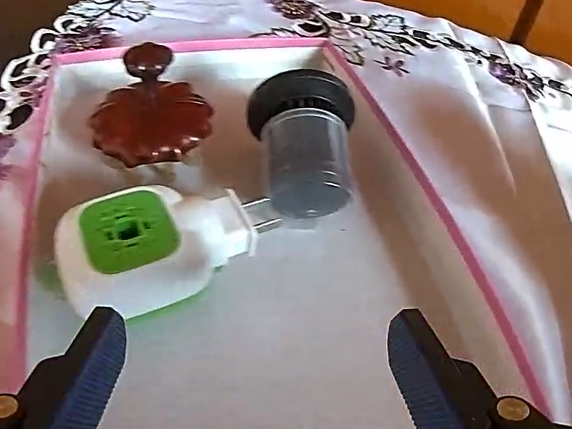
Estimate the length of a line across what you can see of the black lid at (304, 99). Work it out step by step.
Actual size ≈ 5.2 cm
Edge pixels: (247, 106), (350, 95)
Apparent size = √((350 - 247)² + (106 - 95)²) = 104 px
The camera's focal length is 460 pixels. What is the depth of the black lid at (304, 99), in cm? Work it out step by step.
Depth = focal length × actual size / apparent size = 460 × 5.2 / 104 = 23.0 cm
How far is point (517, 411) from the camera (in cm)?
6.9
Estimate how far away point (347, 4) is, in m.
0.439
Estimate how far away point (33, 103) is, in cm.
27.4
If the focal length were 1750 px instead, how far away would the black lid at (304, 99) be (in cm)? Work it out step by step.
Depth = focal length × actual size / apparent size = 1750 × 5.2 / 104 = 87.5 cm
